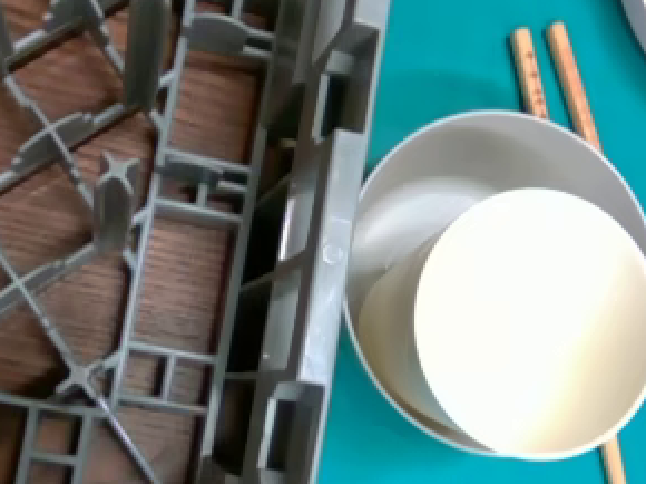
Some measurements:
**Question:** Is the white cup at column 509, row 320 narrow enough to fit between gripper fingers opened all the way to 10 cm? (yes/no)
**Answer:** yes

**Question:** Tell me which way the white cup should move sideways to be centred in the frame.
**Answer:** left

